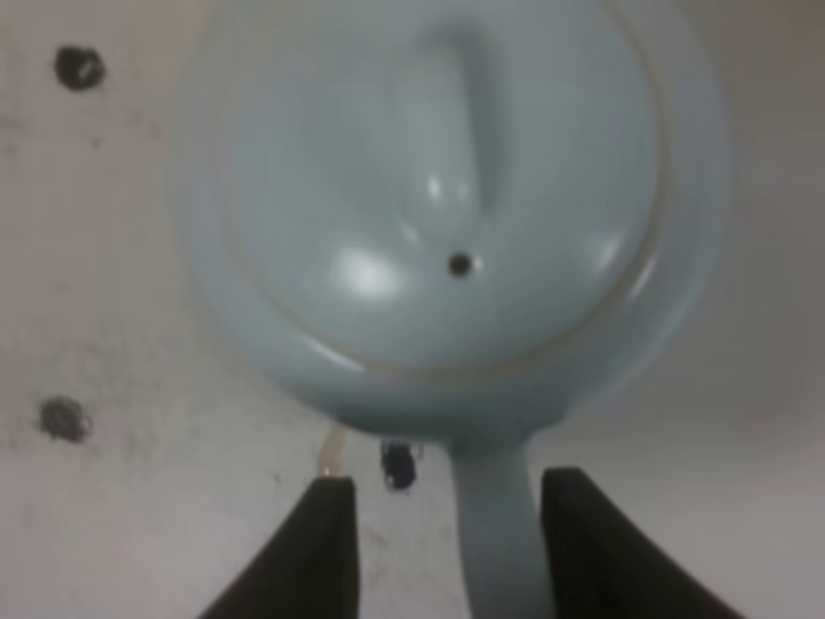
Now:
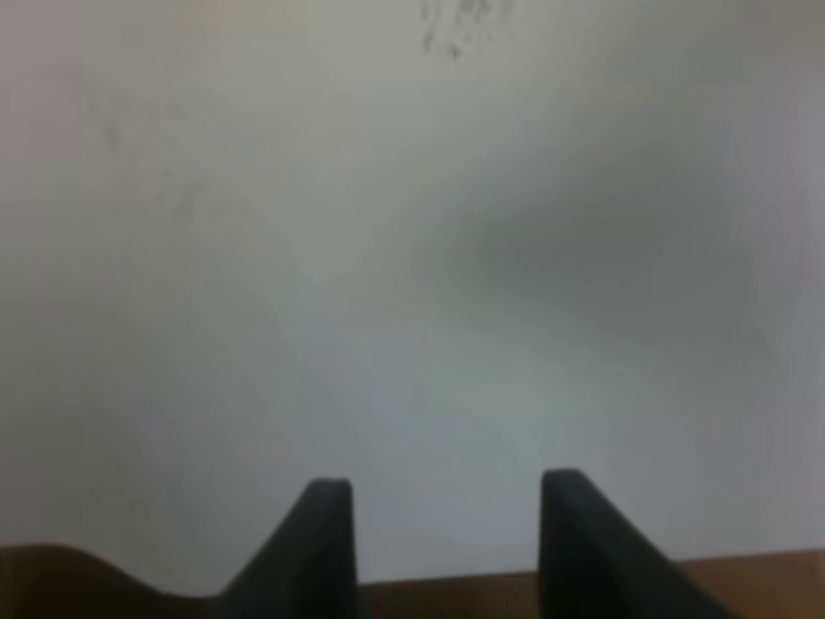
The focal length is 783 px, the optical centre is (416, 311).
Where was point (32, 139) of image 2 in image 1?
out of view
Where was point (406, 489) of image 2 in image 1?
out of view
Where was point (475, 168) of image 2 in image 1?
out of view
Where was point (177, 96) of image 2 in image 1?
out of view
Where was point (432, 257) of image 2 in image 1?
out of view
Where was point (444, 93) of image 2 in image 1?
out of view
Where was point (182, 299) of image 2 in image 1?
out of view
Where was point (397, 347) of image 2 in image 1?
out of view
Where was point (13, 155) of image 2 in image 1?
out of view
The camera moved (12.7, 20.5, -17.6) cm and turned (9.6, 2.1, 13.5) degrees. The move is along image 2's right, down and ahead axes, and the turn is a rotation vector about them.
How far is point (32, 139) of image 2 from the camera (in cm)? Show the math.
Match in image 1: out of view, so can't triangulate
Depth: about 32.2 cm
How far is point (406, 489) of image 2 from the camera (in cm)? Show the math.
Match in image 1: out of view, so can't triangulate
Depth: about 31.1 cm
